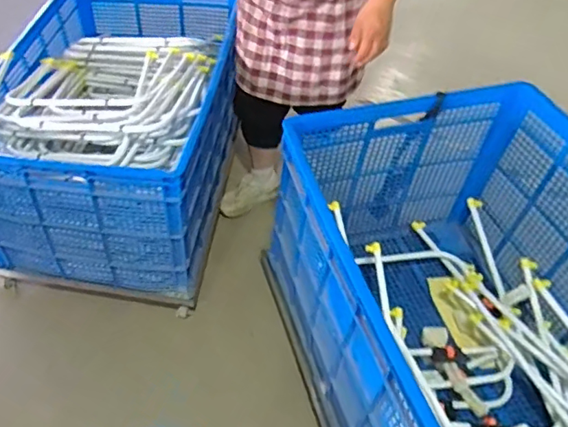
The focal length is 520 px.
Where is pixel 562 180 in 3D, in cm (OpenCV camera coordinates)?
(69.5, -8.4, 151.7)

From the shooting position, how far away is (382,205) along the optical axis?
1.786 meters

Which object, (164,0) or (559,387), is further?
(164,0)

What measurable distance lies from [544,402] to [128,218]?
1.188 m

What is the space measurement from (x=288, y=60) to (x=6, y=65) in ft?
2.766

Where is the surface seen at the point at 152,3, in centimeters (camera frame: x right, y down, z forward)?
(-53.4, -83.6, 203.4)

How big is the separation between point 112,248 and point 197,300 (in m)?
0.360

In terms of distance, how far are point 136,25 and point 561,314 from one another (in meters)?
1.773

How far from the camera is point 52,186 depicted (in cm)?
128.2

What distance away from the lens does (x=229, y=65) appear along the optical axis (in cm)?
168.6

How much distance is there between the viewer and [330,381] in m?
1.388

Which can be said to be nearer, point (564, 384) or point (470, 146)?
point (564, 384)

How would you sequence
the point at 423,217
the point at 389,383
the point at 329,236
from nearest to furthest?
the point at 389,383 < the point at 329,236 < the point at 423,217

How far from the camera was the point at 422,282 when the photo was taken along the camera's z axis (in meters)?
1.770

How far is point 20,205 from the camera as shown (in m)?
1.386

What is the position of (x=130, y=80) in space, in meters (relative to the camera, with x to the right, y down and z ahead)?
(-0.532, -0.455, 1.729)

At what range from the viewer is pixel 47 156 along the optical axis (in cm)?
137.3

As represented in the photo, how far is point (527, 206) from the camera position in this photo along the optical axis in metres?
1.641

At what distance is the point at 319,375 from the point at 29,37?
1385mm

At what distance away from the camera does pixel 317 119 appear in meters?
1.394

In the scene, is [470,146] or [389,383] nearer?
[389,383]

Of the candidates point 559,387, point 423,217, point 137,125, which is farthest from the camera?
point 423,217

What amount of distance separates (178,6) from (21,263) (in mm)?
1163
